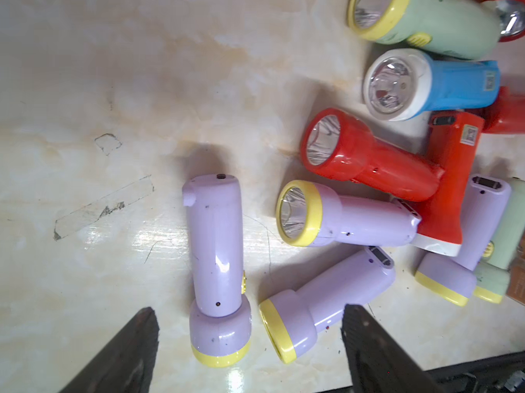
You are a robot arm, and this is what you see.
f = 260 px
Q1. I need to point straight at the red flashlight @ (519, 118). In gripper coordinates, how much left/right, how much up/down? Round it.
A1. 10 in to the right and 1 in up

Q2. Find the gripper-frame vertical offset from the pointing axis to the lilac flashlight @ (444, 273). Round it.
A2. 4 in down

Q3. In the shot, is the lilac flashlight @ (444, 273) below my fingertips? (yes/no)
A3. No

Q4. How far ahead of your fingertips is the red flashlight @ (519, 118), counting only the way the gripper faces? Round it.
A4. 6 in

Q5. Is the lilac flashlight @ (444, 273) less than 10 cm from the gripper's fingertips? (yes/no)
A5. No

